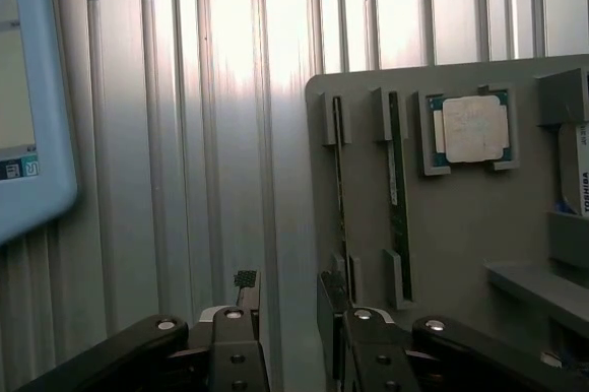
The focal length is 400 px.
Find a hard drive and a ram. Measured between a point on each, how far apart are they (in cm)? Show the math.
Hard drive: at (579, 166), depth ≈ 25.2 cm
Ram: at (341, 202), depth ≈ 27.6 cm
Gap in the image plane ≈ 15.0 cm
Depth gap = 27.6 − 25.2 = 2.4 cm
Straight-line distance = √(gap in the image plane² + depth gap²) = √(15.0² + 2.4²) = 15.2 cm
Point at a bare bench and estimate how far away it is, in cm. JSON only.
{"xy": [214, 132], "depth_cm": 28.9}
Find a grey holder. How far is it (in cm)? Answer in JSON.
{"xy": [467, 244], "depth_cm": 27.8}
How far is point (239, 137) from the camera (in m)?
0.288
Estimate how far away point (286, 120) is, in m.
0.287
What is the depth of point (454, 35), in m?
0.285
